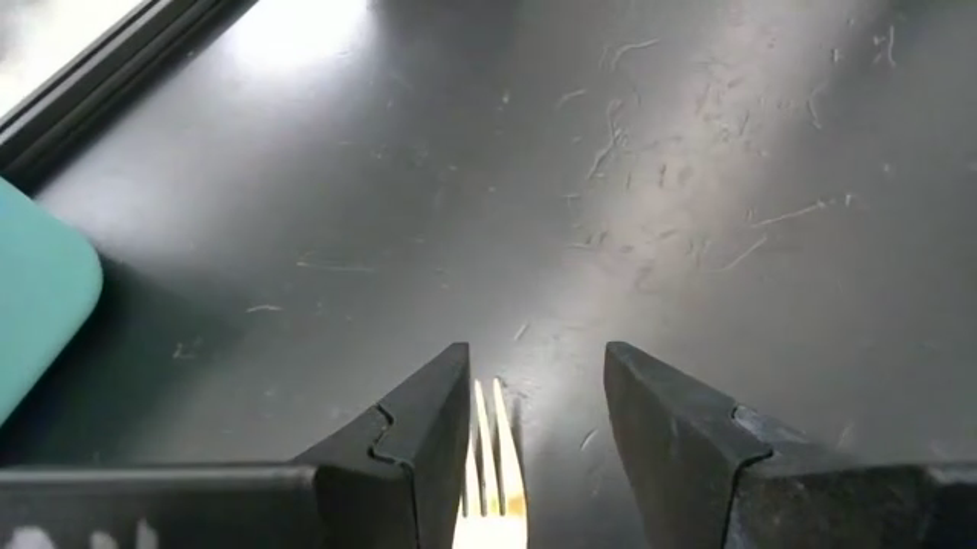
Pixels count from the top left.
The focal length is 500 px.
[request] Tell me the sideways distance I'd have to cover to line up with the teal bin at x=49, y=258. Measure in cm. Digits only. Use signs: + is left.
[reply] +18.7
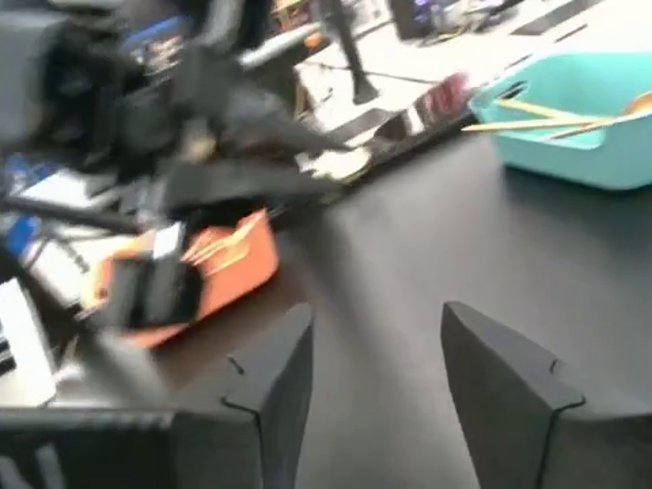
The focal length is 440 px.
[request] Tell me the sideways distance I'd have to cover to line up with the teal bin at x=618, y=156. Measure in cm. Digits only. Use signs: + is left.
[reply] -23.5
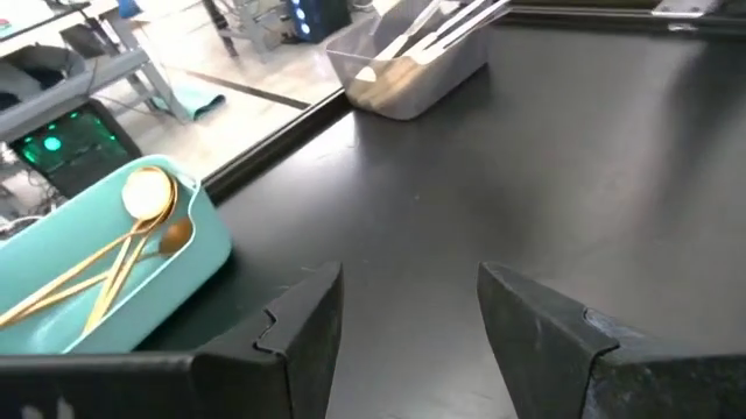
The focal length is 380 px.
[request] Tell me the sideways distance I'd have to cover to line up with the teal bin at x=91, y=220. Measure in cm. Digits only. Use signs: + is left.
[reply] +29.5
